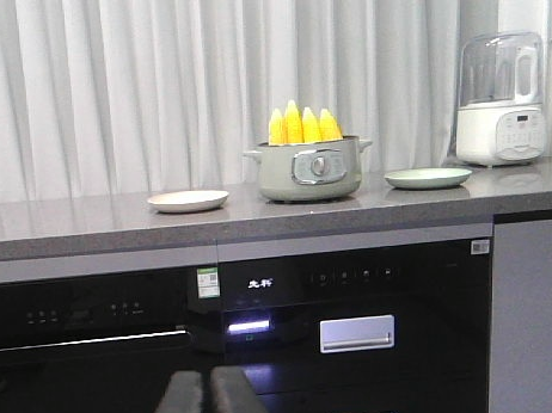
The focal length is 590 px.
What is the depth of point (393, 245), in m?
1.25
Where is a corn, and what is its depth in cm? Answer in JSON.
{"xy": [308, 125], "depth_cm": 145.6}
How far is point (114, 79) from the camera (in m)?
1.74
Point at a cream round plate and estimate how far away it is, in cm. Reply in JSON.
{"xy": [188, 201], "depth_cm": 146.2}
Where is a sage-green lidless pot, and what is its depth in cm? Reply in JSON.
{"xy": [307, 173], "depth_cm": 128.4}
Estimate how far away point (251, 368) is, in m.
1.30
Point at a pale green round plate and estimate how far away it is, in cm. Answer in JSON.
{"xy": [429, 178], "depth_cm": 137.8}
